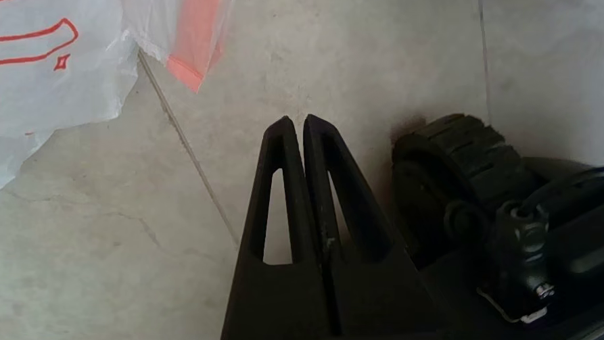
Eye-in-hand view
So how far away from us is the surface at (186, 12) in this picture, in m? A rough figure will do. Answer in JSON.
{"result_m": 0.21}
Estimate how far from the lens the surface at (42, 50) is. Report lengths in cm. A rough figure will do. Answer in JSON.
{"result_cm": 18}
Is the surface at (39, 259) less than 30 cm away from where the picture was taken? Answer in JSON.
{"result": false}
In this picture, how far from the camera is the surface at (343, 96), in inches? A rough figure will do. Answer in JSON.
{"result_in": 16}
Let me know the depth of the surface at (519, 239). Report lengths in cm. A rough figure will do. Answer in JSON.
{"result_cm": 24}
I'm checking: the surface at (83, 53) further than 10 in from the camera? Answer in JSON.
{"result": false}
